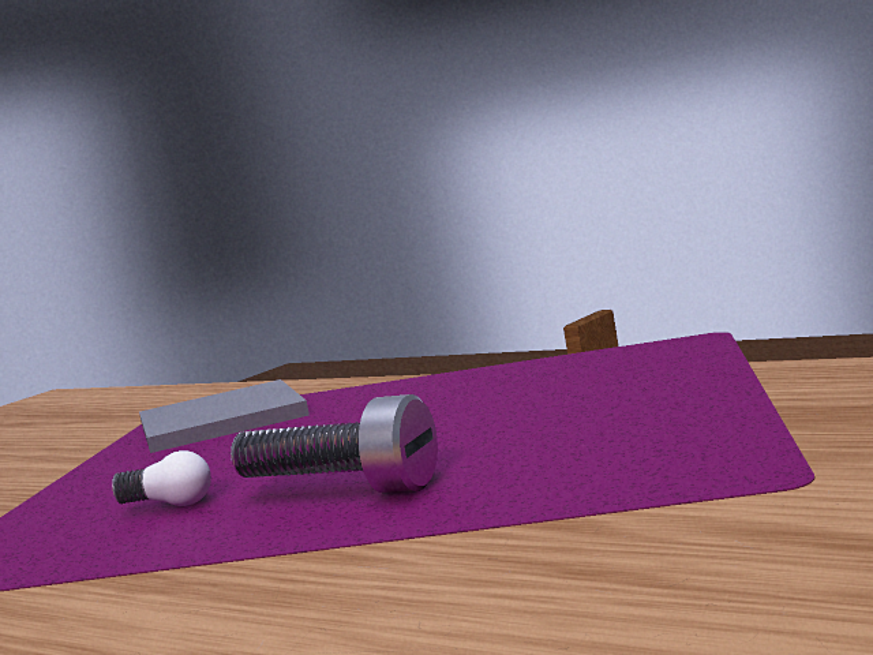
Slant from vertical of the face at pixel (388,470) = 16 deg
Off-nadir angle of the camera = 82 deg
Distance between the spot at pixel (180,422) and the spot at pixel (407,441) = 235 mm
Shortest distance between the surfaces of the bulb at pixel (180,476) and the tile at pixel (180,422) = 111 mm
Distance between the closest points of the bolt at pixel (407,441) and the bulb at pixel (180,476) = 18 mm
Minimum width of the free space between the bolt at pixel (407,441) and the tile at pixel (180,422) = 135 mm
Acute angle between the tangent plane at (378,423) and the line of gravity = 41 deg
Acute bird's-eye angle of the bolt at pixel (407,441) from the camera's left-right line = 23 deg
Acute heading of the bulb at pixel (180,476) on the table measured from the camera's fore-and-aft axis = 84 deg
